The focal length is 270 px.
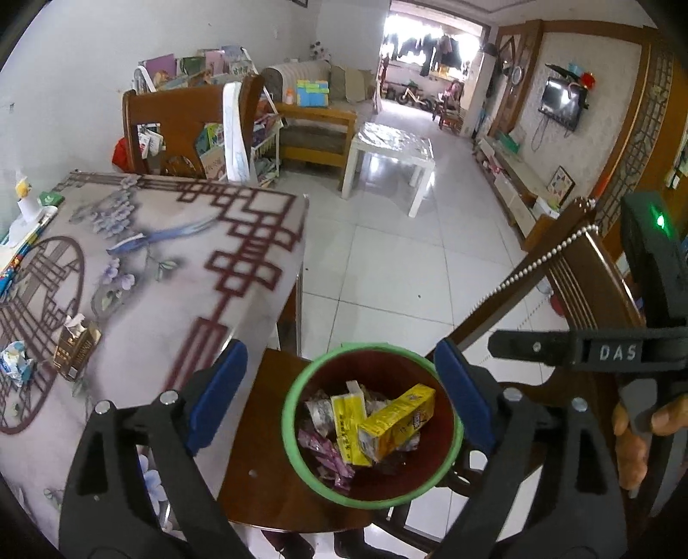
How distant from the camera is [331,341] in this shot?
3.575ft

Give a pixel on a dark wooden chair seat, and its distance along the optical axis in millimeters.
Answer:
[258, 430], 458 millimeters

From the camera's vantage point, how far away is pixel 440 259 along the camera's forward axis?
1540 mm

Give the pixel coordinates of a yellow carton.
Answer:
[396, 424]

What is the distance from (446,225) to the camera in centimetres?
180.0

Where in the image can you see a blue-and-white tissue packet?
[17,361]

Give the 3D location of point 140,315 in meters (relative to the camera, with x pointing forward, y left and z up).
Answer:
(0.258, 0.254, -0.057)

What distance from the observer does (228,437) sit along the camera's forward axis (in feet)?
0.697

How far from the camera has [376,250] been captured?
4.912 feet

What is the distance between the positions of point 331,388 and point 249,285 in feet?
0.794

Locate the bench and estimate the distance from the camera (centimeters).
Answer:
(151, 258), 32.0 centimeters

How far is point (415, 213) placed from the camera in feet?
5.778

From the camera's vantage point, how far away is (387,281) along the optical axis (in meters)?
1.357

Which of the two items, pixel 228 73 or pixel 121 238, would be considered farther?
pixel 228 73

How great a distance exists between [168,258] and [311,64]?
8.548 feet

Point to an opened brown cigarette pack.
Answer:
(76, 348)

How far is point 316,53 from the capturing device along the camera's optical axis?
2.444m

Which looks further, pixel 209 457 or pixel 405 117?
pixel 405 117

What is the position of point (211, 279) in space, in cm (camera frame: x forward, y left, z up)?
(31.4, 17.0, -1.3)

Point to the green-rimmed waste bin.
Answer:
(297, 430)

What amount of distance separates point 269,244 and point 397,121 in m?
4.040

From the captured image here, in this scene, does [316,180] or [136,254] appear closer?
[136,254]

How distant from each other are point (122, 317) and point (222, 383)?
0.284m
